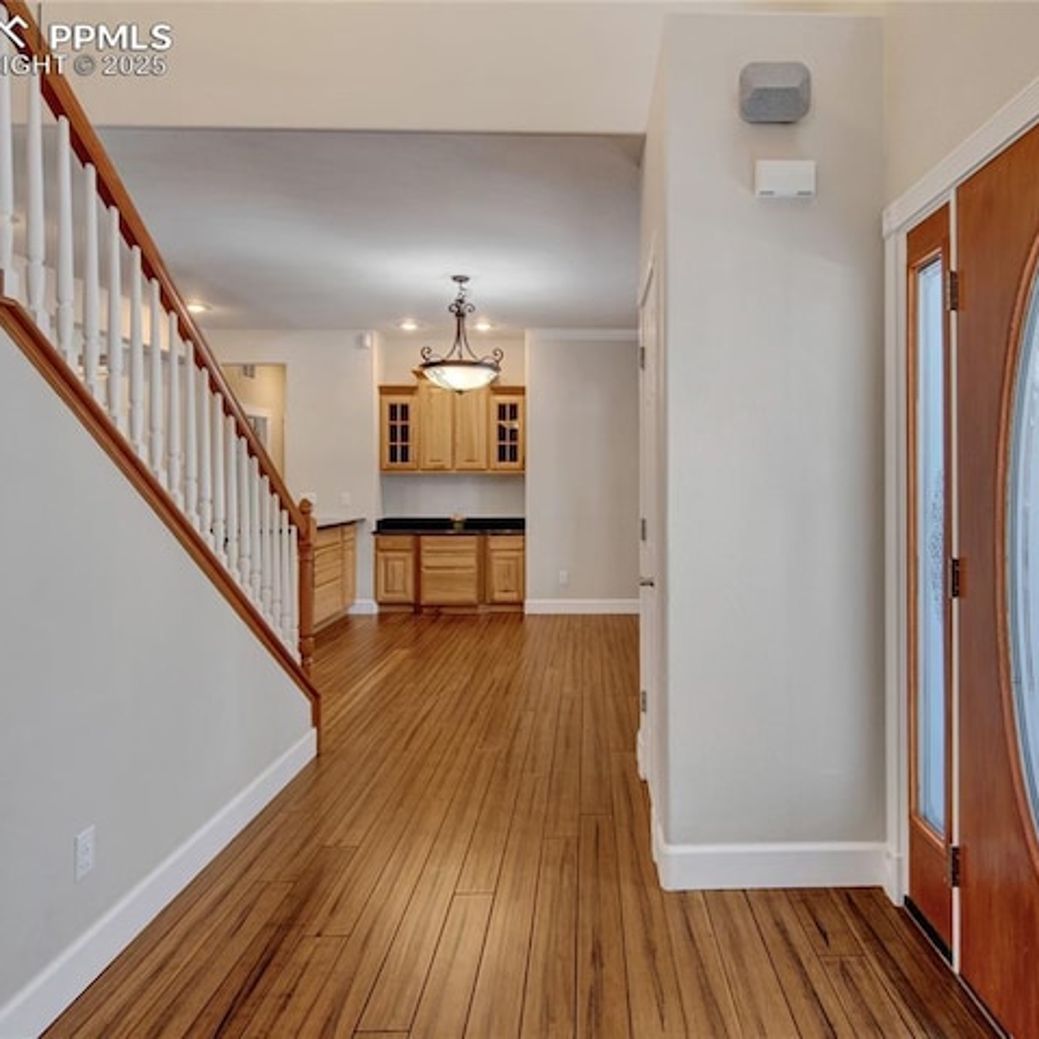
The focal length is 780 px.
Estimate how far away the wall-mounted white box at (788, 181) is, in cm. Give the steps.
Endpoints: (753, 180), (816, 179)
Physical size ≈ 18.8 cm
Apparent size = √((816 − 753)² + (180 − 179)²) = 63 px
Depth = focal length × physical size / apparent size = 780 × 18.8 / 63 = 232.8 cm
